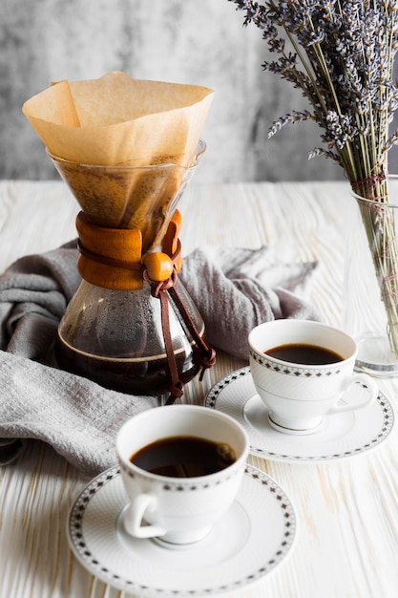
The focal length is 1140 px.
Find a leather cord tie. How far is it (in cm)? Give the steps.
Pixel: (167, 336)
Edges: (144, 266), (181, 395)
Apparent size = √((181 − 144)² + (395 − 266)²) = 134 px
Physical size ≈ 10.8 cm
Depth = focal length × physical size / apparent size = 1140 × 10.8 / 134 = 91.9 cm
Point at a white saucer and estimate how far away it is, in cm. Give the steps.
Pixel: (194, 563)
Edges: (72, 544), (293, 540)
Apparent size = √((293 − 72)² + (544 − 540)²) = 221 px
Physical size ≈ 14.7 cm
Depth = focal length × physical size / apparent size = 1140 × 14.7 / 221 = 75.8 cm
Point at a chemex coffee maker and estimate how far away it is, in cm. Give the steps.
Pixel: (130, 277)
Edges: (113, 74), (141, 392)
Apparent size = √((141 − 113)² + (392 − 74)²) = 319 px
Physical size ≈ 25.7 cm
Depth = focal length × physical size / apparent size = 1140 × 25.7 / 319 = 91.8 cm
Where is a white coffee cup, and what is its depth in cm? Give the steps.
Pixel: (178, 494)
Edges: (158, 539), (199, 406)
Apparent size = √((199 − 158)² + (539 − 406)²) = 139 px
Physical size ≈ 9.1 cm
Depth = focal length × physical size / apparent size = 1140 × 9.1 / 139 = 74.6 cm
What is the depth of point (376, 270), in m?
1.004
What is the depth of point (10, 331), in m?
1.027
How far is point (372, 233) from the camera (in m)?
0.984
